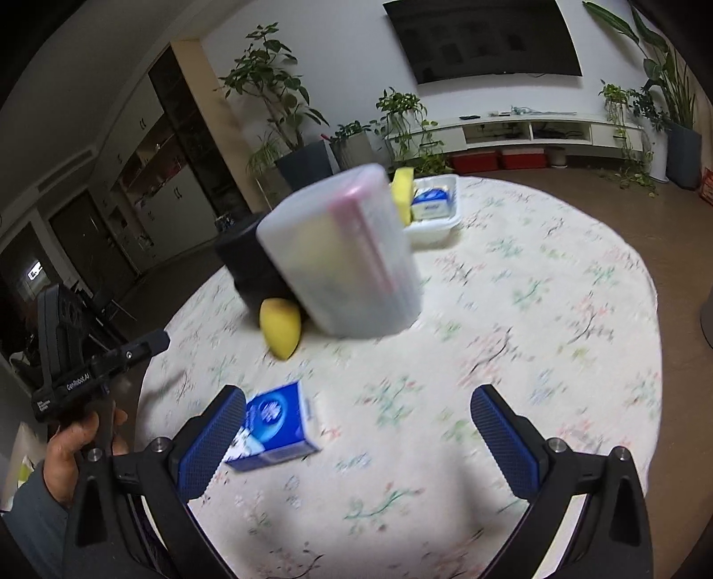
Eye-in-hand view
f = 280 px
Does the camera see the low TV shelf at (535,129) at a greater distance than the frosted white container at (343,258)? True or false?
True
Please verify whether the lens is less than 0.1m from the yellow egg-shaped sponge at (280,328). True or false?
False
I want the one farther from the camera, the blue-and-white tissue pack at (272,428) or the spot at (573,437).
The blue-and-white tissue pack at (272,428) is further away.
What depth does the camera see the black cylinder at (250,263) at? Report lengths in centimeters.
It's about 25cm away.
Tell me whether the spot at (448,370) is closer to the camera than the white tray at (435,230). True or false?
True
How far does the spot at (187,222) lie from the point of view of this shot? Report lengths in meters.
It's about 2.69m away.
